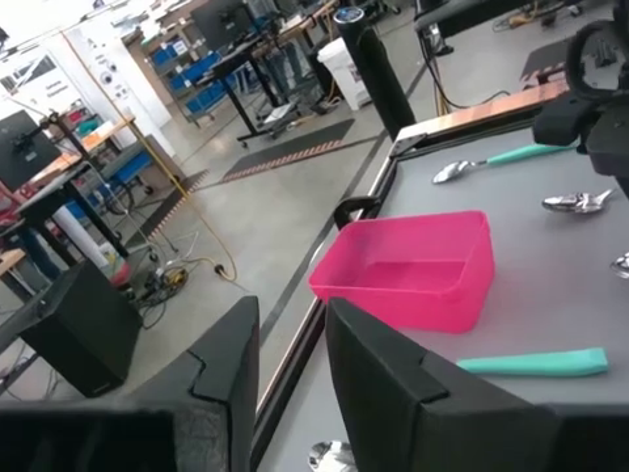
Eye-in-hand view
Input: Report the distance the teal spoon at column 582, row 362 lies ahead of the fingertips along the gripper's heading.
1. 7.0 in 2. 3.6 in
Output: 1.
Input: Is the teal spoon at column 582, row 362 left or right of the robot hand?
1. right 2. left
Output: 1.
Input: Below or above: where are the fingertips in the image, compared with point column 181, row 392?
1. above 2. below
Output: 1.
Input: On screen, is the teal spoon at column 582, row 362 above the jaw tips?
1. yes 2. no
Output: 2.
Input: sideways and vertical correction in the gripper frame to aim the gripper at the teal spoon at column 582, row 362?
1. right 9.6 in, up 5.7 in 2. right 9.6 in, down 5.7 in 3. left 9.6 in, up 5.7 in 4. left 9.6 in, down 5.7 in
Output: 2.
